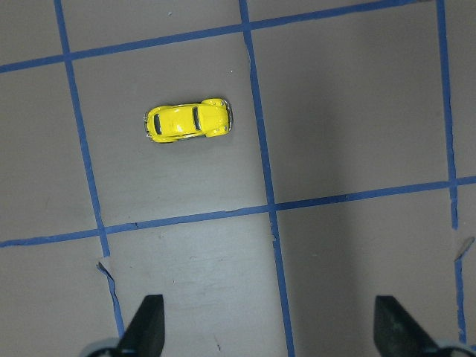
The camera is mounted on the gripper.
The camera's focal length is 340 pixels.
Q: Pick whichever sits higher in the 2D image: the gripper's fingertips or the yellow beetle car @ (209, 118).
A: the yellow beetle car @ (209, 118)
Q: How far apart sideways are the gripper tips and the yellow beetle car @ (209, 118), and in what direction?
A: left: 5.1 centimeters
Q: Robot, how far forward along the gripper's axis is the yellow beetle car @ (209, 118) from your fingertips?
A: 28.3 centimeters
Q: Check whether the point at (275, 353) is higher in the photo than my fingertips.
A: no
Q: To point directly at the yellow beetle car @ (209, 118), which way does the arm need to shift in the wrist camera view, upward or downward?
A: up
